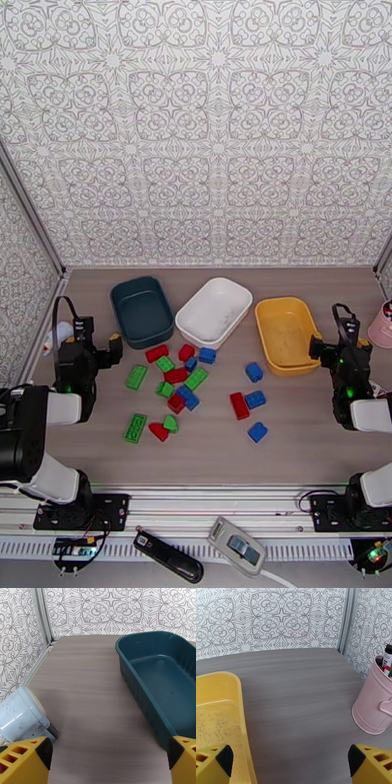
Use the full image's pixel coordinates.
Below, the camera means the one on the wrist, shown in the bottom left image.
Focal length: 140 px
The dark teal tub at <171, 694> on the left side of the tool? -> No.
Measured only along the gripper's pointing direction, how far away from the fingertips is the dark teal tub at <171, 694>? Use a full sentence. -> The approach depth from the fingertips to the dark teal tub at <171, 694> is about 13.3 centimetres.
